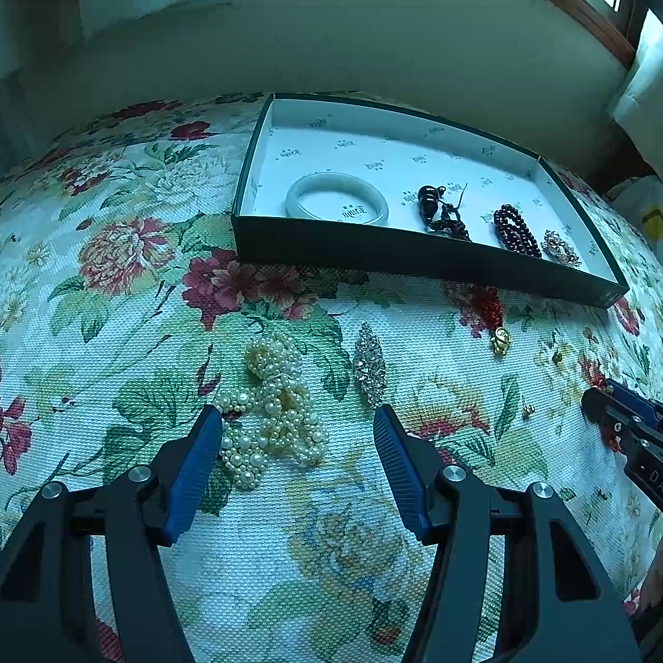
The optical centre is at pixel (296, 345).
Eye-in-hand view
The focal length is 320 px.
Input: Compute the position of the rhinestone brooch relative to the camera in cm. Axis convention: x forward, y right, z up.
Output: [14.1, 3.3, -1.5]
